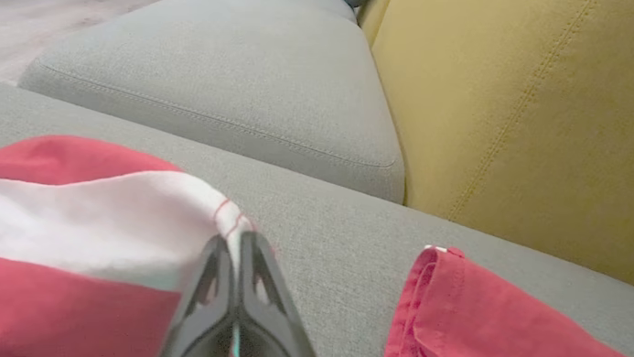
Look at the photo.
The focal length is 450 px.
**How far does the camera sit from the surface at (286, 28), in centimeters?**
99.6 centimeters

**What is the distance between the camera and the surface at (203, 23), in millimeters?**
824 millimeters

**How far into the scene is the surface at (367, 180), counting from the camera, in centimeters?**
61.2 centimeters

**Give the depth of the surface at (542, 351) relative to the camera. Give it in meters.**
0.238 meters

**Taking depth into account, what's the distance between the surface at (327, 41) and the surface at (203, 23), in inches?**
12.2 inches

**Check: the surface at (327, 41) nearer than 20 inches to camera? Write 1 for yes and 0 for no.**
0

